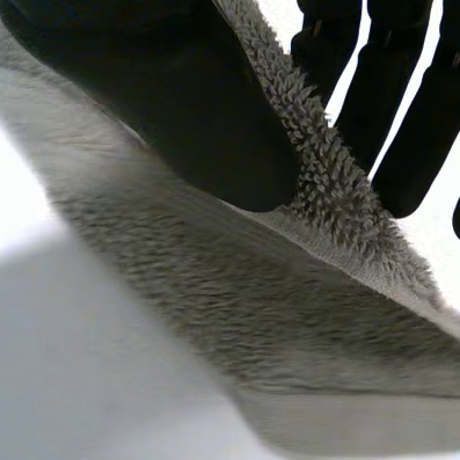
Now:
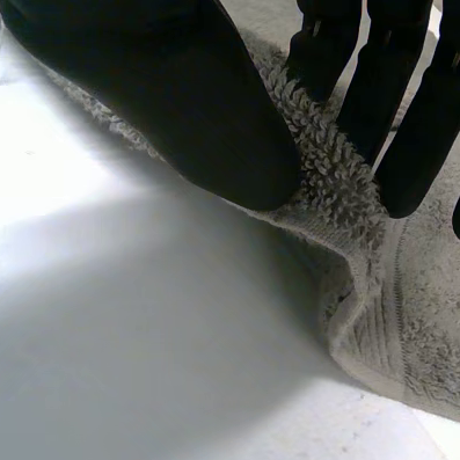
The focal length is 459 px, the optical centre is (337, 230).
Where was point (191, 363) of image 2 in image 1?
[8, 258]
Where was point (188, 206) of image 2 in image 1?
[15, 116]
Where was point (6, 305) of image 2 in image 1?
out of view
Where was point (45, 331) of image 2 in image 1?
out of view
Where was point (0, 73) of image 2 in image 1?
out of view
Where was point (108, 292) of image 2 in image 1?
out of view
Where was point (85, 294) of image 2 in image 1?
out of view
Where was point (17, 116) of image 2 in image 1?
out of view
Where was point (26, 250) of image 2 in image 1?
out of view
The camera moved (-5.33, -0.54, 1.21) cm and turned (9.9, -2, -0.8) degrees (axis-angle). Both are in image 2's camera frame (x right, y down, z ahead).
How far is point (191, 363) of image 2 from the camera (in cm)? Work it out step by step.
Match in image 1: (8, 258)
Lens distortion: too large to triangulate
Estimated depth ≈ 12.0 cm
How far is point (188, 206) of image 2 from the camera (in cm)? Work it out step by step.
Match in image 1: (15, 116)
Lens distortion: too large to triangulate
Estimated depth ≈ 14.6 cm
